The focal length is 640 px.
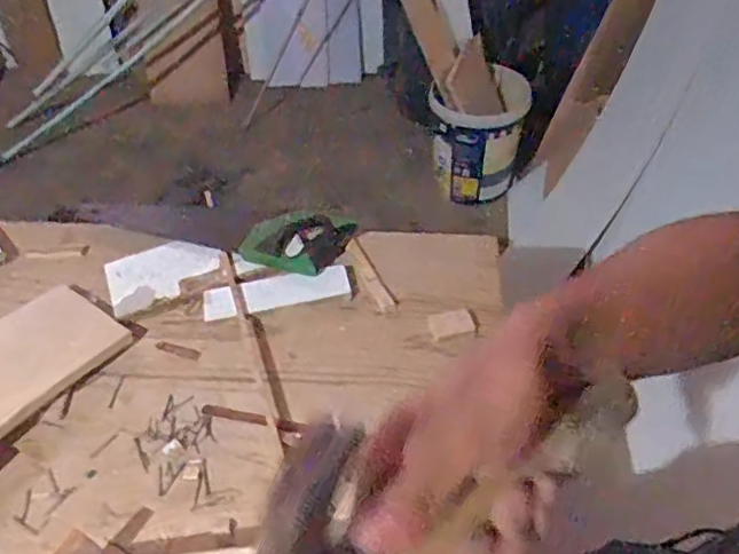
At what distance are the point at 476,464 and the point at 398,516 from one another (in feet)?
0.143

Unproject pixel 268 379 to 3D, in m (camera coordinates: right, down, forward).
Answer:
(-0.132, 0.134, 0.838)

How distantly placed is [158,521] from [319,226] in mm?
460

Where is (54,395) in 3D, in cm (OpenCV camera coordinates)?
(-40.0, 15.1, 81.6)

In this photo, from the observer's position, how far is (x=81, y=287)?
0.976m

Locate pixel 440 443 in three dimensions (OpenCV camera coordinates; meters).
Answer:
(0.030, 0.071, 0.272)

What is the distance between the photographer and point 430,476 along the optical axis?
26.7cm

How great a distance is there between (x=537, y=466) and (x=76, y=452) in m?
0.674

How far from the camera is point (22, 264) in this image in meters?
1.001

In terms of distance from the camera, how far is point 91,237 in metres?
1.047

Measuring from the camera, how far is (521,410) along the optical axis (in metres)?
0.291

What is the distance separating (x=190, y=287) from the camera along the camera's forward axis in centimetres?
93.5

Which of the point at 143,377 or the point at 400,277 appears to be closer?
the point at 143,377

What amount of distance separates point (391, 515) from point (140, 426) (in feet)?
2.064

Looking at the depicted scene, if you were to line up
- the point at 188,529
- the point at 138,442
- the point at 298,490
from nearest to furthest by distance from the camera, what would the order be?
the point at 298,490 → the point at 188,529 → the point at 138,442

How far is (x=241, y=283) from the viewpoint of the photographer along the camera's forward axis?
938mm

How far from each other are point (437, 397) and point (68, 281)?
0.867 metres

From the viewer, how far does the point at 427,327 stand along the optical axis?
2.933ft

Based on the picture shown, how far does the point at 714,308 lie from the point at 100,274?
86.5 cm

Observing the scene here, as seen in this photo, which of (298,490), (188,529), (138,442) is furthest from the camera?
(138,442)

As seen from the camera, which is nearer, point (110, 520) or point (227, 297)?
point (110, 520)

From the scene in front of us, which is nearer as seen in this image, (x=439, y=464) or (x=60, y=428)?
(x=439, y=464)

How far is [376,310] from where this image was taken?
92.4 centimetres
